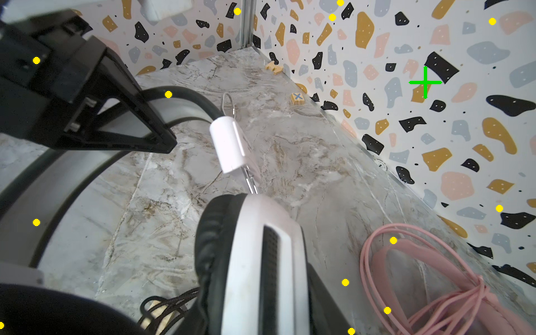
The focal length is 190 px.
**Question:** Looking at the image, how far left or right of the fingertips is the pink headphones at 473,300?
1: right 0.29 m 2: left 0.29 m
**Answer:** 1

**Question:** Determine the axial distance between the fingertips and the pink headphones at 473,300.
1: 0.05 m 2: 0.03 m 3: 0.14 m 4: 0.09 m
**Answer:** 4

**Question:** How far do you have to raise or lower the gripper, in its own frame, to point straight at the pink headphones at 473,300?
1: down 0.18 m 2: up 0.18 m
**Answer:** 1

